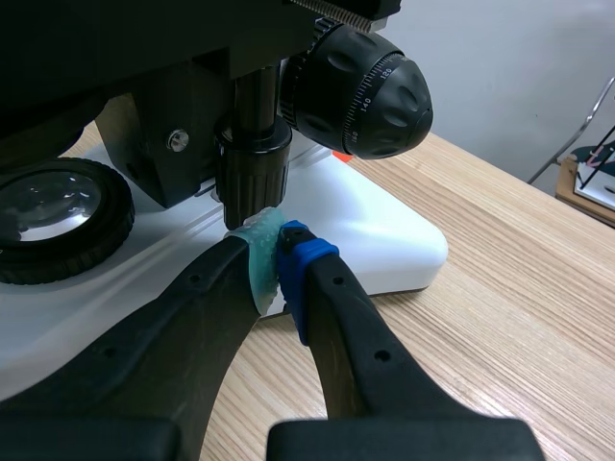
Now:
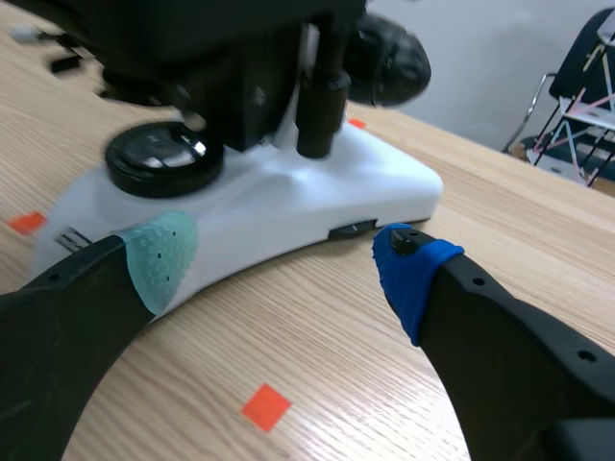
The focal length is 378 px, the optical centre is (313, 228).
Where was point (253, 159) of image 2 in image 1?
[175, 220]
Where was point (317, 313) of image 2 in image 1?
[250, 420]
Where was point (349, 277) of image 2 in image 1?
[305, 365]
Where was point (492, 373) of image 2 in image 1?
on the gripper
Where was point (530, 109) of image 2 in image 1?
[590, 117]
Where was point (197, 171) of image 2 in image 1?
[76, 247]
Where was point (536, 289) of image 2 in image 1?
[556, 403]
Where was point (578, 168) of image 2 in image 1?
out of view
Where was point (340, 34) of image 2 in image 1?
[259, 75]
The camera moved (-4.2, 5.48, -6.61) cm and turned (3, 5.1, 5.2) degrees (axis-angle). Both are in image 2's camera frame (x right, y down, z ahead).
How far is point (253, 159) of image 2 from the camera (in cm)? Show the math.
Match in image 1: (175, 220)
Lens distortion: small
With the camera's turn undone = (175, 220) rotated by (-3, -5.1, -5.2) degrees = (136, 254)
Parallax in x = 136 − 253 = -117 px
Pixels from centre = 136 − 313 = -177 px
Depth = (focal length × move right − pixels from centre × move ahead) / parallax = (378 × (-4.2) − (-177) × (-6.61)) / (-117) = (-1587.6 − 1169.97) / (-117) = -2757.57 / (-117) = 23.6 cm
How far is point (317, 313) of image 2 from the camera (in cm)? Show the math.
Match in image 1: (250, 420)
Lens distortion: small
With the camera's turn undone = (250, 420) rotated by (-3, -5.1, -5.2) degrees = (232, 456)
Parallax in y = 456 − 313 = 143 px
Pixels from centre = 456 − 228 = 228 px
Depth = (focal length × move down − pixels from centre × move ahead) / parallax = (378 × 5.48 − 228 × (-6.61)) / 143 = (2071.44 − (-1507.08)) / 143 = 3578.52 / 143 = 25.0 cm
